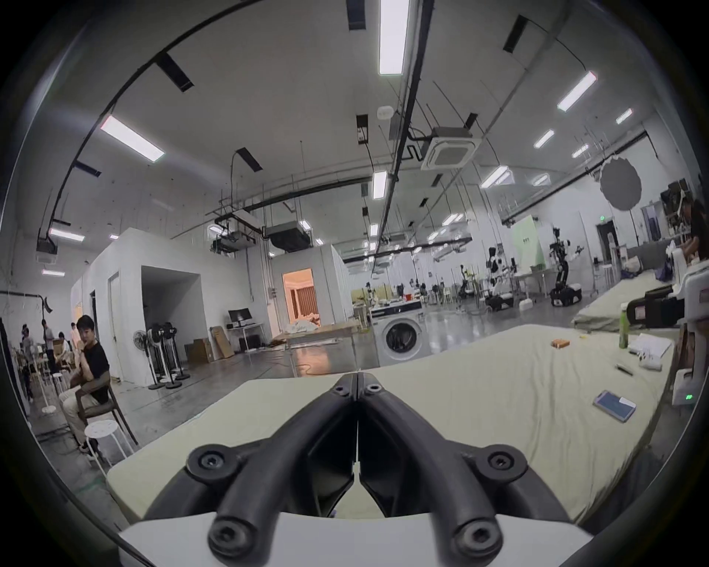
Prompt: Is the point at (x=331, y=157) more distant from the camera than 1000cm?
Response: nope

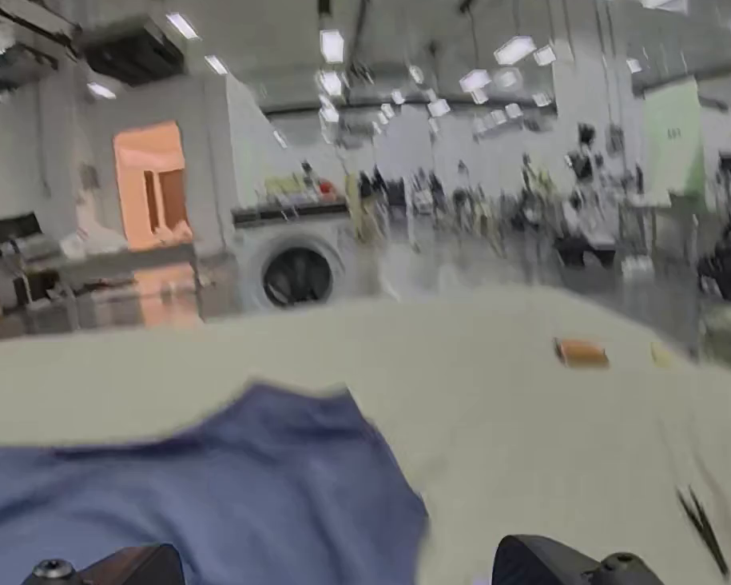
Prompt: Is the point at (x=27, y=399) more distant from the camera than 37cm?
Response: yep

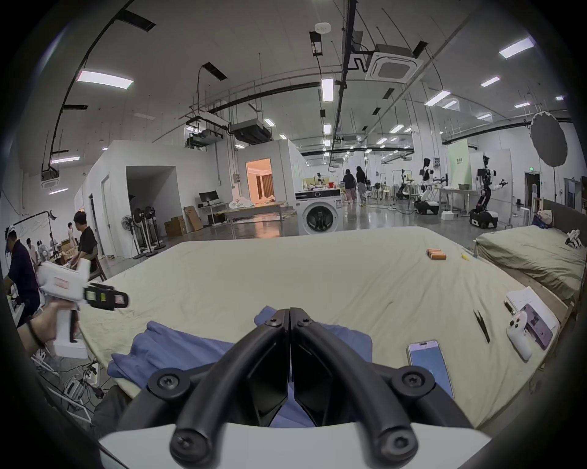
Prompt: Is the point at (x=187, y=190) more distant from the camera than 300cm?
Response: yep

